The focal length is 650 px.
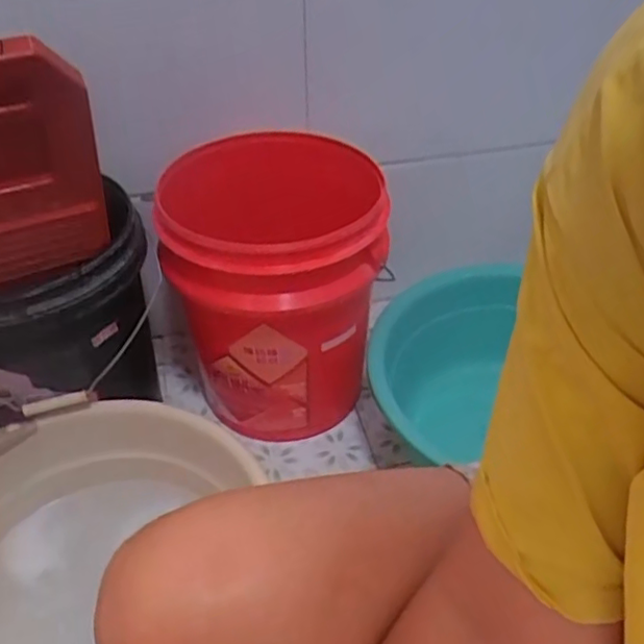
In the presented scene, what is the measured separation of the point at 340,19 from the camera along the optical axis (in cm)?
91.0

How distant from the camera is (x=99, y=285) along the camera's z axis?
2.526 feet

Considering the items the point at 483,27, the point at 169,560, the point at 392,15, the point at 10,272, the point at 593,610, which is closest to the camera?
the point at 593,610

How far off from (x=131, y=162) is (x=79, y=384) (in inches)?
12.01

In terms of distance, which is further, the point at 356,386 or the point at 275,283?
the point at 356,386

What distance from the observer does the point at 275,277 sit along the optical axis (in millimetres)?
781

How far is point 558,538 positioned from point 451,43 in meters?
1.06

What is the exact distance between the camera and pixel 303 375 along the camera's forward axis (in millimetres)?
916

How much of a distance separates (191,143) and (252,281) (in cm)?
25.2

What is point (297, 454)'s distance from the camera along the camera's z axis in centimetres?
100.2

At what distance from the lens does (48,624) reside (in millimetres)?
746

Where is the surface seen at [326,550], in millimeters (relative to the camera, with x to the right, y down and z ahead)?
(3, 123, 350)

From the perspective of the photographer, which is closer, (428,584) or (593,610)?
(593,610)

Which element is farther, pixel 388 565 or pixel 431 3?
pixel 431 3

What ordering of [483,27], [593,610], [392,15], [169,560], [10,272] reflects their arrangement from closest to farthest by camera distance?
[593,610] → [169,560] → [10,272] → [392,15] → [483,27]

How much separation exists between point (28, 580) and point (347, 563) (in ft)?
1.94

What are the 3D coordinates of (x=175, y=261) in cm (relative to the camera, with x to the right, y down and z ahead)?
(-18.8, -7.8, 83.3)

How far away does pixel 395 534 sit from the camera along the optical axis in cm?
36.2

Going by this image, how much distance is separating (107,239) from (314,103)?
1.278 feet

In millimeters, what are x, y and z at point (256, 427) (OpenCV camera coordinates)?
(-101, 164, 1008)

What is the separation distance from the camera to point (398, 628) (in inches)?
12.98

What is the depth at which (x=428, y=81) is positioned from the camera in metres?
1.15

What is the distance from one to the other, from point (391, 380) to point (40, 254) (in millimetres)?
523
